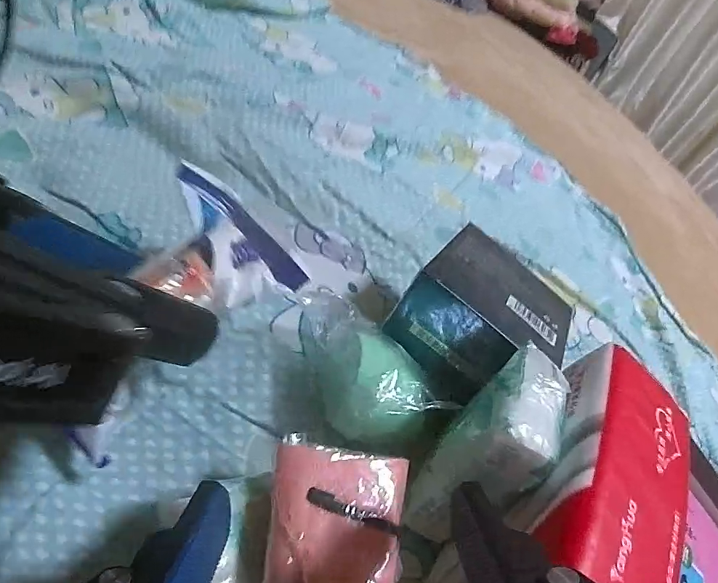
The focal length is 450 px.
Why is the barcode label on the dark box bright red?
It isn't red; the label is white.
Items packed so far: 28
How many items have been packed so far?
28 items
Between the point at (259, 152) and the pink wrapped soft pack located at (332, 573), which is at greater depth?
The point at (259, 152), by depth.
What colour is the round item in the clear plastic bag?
It is light green.
Camera distance of the point at (171, 173) in millimetres?
Looks like 246 millimeters.
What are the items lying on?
They are on a light blue-green cloth printed with cartoon characters.
Work out which of the point at (17, 135) and the point at (671, 444) is closer to the camera.
The point at (671, 444) is closer to the camera.
Depth of the point at (387, 294) from the viewer in millimetres?
Looks like 260 millimeters.
